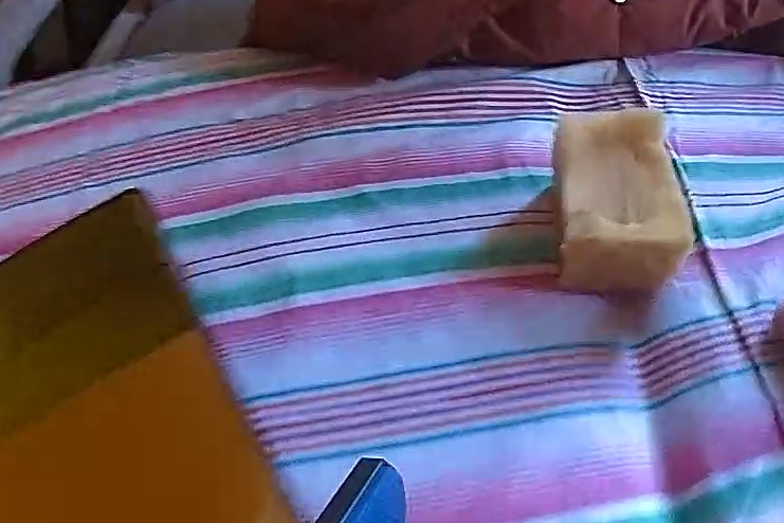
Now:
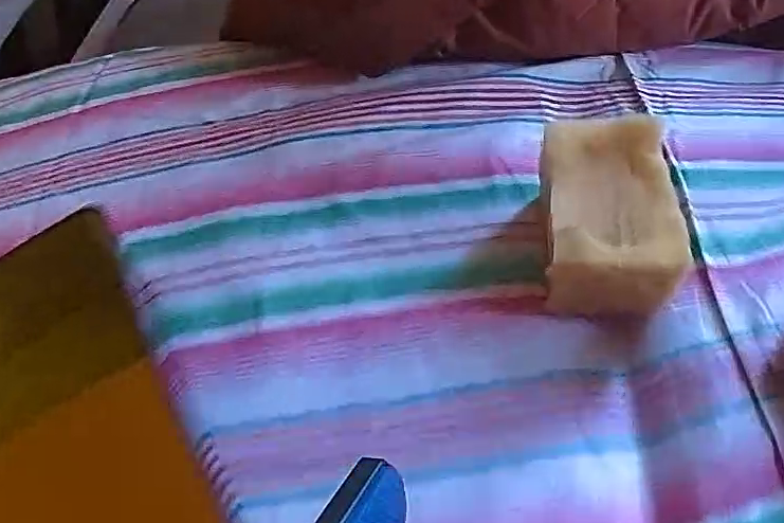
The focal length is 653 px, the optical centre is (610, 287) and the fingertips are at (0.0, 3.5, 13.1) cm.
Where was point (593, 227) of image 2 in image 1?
[603, 209]
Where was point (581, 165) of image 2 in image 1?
[590, 154]
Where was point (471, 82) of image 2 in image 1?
[484, 84]
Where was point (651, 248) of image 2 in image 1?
[655, 226]
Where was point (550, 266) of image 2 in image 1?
[564, 243]
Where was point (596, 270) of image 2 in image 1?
[606, 246]
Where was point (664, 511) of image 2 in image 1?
[673, 470]
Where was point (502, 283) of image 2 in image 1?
[516, 263]
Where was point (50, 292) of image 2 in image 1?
[71, 285]
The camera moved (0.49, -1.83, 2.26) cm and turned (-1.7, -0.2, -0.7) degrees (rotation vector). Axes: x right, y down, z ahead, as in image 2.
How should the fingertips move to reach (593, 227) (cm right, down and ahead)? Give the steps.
Same point in image 1: (603, 209)
Lens distortion: small
With the camera's turn undone = (603, 209) rotated by (1.7, 0.2, 0.7) degrees = (606, 189)
Shift in y = 189 − 227 = -38 px
Pixels from centre = 189 − 287 = -98 px
Depth = (focal length × move down − pixels from centre × move ahead) ÷ shift = (653 × (-1.83) − (-98) × 2.26) ÷ (-38) = (-1194.99 − (-221.48)) ÷ (-38) = -973.51 ÷ (-38) = 25.6 cm
Right of the camera = (x − centre x) × depth ÷ focal length = (593 − 610) × 25.6 ÷ 653 = -0.7 cm
Down from the camera = (y − centre y) × depth ÷ focal length = (227 − 287) × 25.6 ÷ 653 = -2.4 cm
Offset = (right, down, depth) − fingertips = (-0.7, -2.4, 25.6) − (0.0, 3.5, 13.1) = (-0.7, -5.9, 12.5) cm
Between the fingers? no
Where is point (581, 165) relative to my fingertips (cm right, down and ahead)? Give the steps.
Same point in image 1: (590, 154)
Lens distortion: small
With the camera's turn undone = (590, 154) rotated by (1.7, 0.2, 0.7) degrees = (594, 133)
Shift in y = 133 − 165 = -32 px
Pixels from centre = 133 − 287 = -154 px
Depth = (focal length × move down − pixels from centre × move ahead) ÷ shift = (653 × (-1.83) − (-154) × 2.26) ÷ (-32) = (-1194.99 − (-348.04)) ÷ (-32) = -846.95 ÷ (-32) = 26.5 cm
Right of the camera = (x − centre x) × depth ÷ focal length = (581 − 610) × 26.5 ÷ 653 = -1.2 cm
Down from the camera = (y − centre y) × depth ÷ focal length = (165 − 287) × 26.5 ÷ 653 = -5.0 cm
Offset = (right, down, depth) − fingertips = (-1.2, -5.0, 26.5) − (0.0, 3.5, 13.1) = (-1.2, -8.5, 13.4) cm
Between the fingers? no
